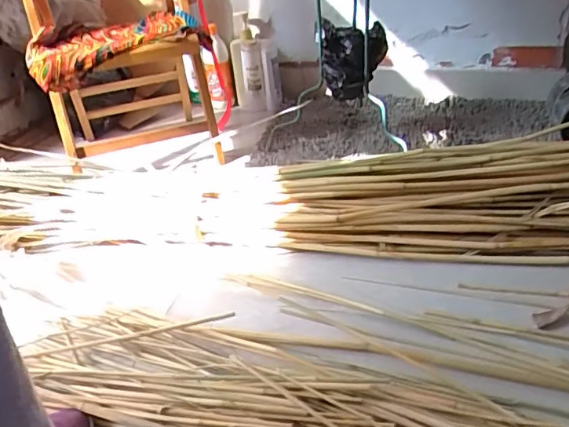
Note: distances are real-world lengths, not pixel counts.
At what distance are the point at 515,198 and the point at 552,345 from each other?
22.5 centimetres

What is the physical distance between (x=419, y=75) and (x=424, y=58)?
0.043m

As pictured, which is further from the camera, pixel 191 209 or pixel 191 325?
pixel 191 209

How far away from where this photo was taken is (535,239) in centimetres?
76.6

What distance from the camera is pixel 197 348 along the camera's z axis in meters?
0.679

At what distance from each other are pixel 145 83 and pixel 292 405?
0.936 meters

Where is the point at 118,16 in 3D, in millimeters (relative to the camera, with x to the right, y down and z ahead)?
(-415, -493, 1265)

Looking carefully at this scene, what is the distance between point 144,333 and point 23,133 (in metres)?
0.815

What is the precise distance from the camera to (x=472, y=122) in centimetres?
119.0

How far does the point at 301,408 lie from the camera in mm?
580

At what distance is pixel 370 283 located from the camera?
2.544ft

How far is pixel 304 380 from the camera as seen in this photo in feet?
1.991

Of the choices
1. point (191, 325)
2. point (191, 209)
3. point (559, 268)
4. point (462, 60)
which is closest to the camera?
point (191, 325)

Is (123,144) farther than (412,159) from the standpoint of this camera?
Yes

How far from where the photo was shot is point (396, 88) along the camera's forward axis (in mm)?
1292

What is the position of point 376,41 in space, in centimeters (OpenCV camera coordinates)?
(18.7, -35.1, 103.3)

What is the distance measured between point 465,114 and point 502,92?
135mm

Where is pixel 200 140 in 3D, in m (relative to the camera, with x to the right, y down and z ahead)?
(-0.185, -0.160, 1.117)

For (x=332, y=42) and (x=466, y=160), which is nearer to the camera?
(x=466, y=160)

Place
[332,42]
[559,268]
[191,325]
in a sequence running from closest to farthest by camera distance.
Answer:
[191,325] → [559,268] → [332,42]

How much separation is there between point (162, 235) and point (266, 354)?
30.6 cm

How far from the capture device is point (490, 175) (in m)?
0.771

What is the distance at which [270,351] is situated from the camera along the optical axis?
0.662m
